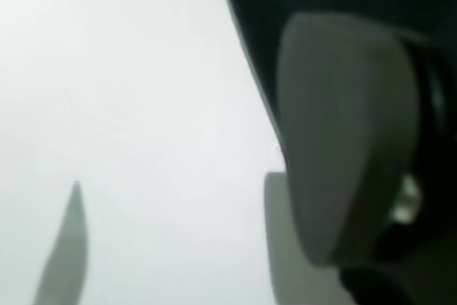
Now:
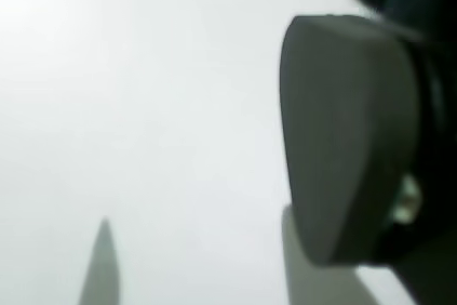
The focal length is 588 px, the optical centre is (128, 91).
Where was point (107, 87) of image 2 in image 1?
[74, 51]
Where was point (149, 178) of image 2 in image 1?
[117, 147]
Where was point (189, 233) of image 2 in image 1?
[157, 203]
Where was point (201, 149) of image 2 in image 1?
[171, 117]
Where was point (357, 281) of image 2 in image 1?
hidden
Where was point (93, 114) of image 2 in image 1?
[60, 79]
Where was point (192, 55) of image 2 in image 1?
[164, 19]
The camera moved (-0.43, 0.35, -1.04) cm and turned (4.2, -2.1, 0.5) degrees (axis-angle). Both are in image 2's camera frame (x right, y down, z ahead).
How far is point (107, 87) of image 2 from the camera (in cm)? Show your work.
Match in image 1: (74, 51)
Lens distortion: small
Corrected for the turn = (74, 51) rotated by (-4.2, 2.1, -0.5) degrees = (96, 95)
Shift in x = 96 - 107 = -11 px
Pixels from centre = 96 - 128 = -32 px
Depth = (focal length * move right - pixels from centre * move ahead) / shift = (588 * (-0.43) - (-32) * (-1.04)) / (-11) = (-252.84 - 33.28) / (-11) = -286.12 / (-11) = 26.0 cm
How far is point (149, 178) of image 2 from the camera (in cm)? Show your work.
Match in image 1: (117, 147)
Lens distortion: small
Corrected for the turn = (117, 147) rotated by (-4.2, 2.1, -0.5) degrees = (139, 191)
Shift in y = 191 - 178 = 13 px
Pixels from centre = 191 - 91 = 100 px
Depth = (focal length * move down - pixels from centre * move ahead) / shift = (588 * 0.35 - 100 * (-1.04)) / 13 = (205.8 - (-104)) / 13 = 309.8 / 13 = 23.8 cm
